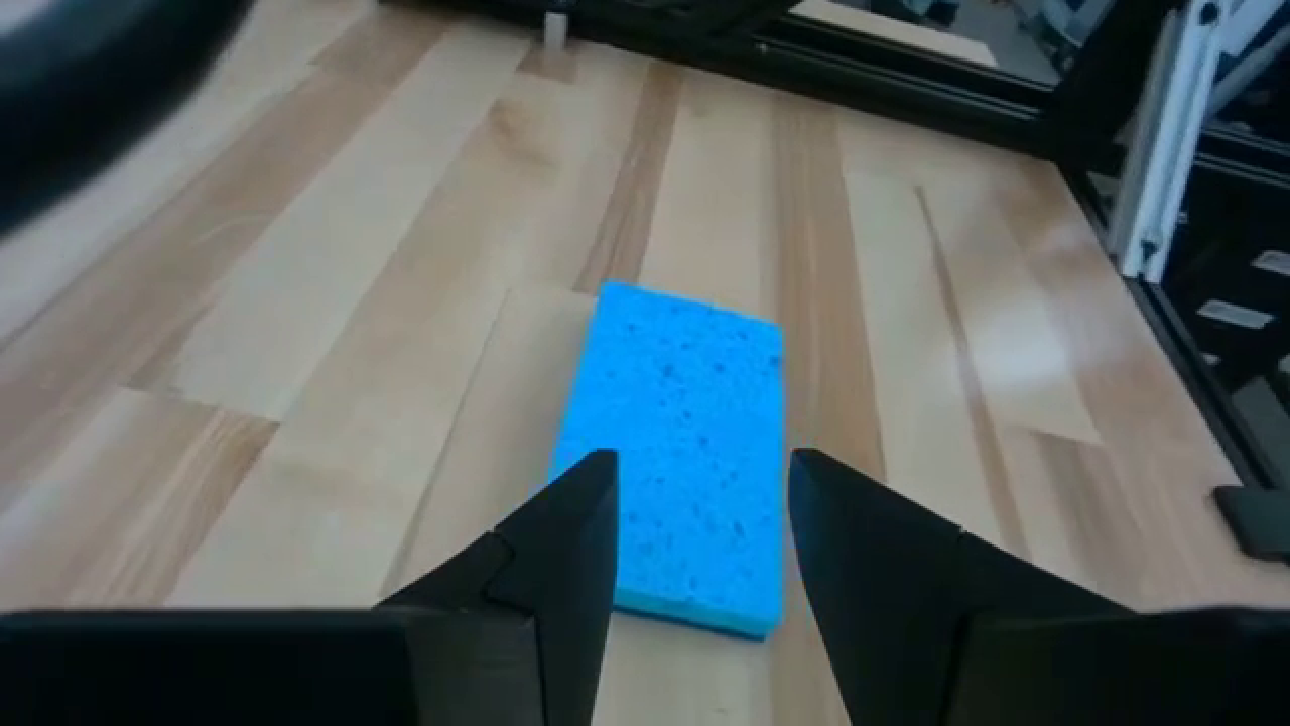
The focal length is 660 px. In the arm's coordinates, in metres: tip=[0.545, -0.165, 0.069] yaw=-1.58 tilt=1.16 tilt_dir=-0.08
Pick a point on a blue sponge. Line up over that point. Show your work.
Blue sponge: at (678, 390)
Spot straight below the gripper: (647, 650)
Offset right in the picture ~ 0.005 m
Offset up in the picture ~ 0.064 m
Picture right, in the arm's axes = (cos(yaw), sin(yaw)) = (cos(-1.58), sin(-1.58)) = (-0.009, -1.000)
Picture up, in the arm's axes = (-sin(yaw), cos(yaw)) = (1.000, -0.009)
Move = offset right * picture right + offset up * picture up = 0.005 * (-0.009, -1.000) + 0.064 * (1.000, -0.009) = (0.064, -0.006) m
Target = tip + move = (0.545, -0.165) + (0.064, -0.006) = (0.609, -0.171) m
Length of the move = sqrt(0.064**2 + (-0.006)**2) = 0.064 m
Lined up before moving (within 0.02 m)? 0.064 >= 0.02, so no
